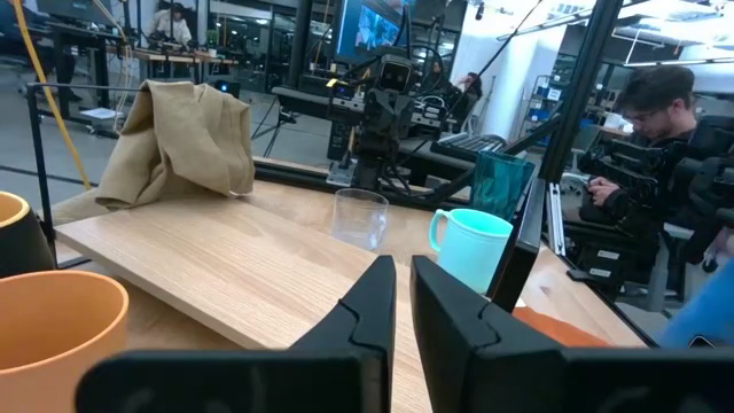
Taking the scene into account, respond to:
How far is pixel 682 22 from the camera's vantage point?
153.21 inches

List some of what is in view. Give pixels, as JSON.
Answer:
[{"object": "glass", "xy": [361, 218]}]

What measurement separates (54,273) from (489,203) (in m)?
0.535

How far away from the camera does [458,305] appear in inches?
2.89

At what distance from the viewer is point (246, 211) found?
47.5 cm

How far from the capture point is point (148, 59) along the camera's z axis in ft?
12.111

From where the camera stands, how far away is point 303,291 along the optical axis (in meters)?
0.335

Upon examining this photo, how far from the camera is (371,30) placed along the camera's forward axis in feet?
4.120

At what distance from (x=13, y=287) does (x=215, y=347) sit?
0.146m

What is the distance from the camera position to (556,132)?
28.25 inches

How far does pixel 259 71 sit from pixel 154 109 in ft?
14.468

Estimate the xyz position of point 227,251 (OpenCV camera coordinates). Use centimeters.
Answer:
(-14.3, 4.2, 37.3)

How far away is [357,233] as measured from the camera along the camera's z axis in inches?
19.39

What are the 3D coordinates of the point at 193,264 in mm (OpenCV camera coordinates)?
(-164, 50, 342)

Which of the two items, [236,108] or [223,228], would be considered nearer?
[223,228]

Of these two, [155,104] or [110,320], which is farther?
[155,104]

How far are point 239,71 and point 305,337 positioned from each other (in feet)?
16.018

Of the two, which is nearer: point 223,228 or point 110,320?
point 110,320
